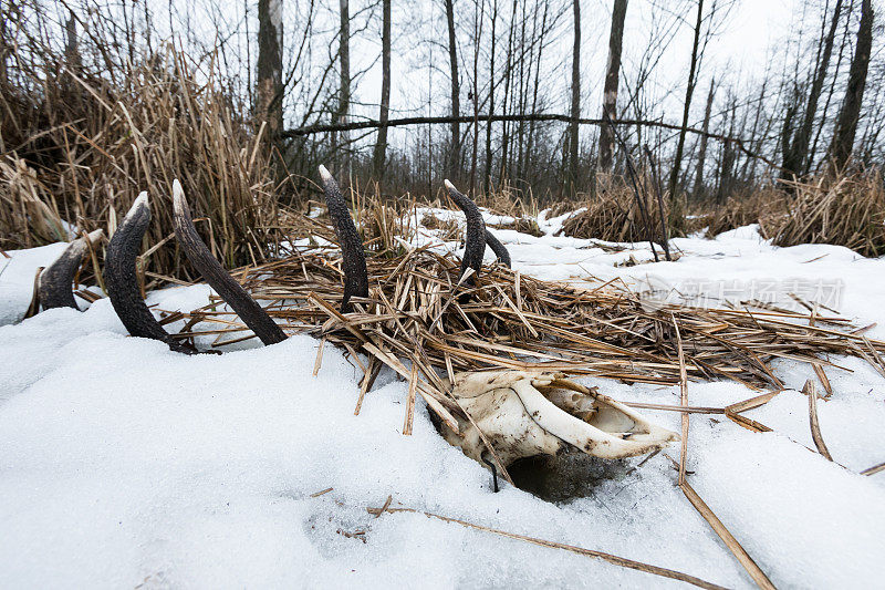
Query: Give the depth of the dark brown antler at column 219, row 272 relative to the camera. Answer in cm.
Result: Estimated at 70.4 cm.
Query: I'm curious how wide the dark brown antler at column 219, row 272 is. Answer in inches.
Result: About 1.5 in, judging by the image.
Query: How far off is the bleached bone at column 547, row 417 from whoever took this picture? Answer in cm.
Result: Estimated at 57.8 cm.
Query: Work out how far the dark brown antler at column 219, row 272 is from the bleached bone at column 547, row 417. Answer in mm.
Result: It comes to 552 mm.
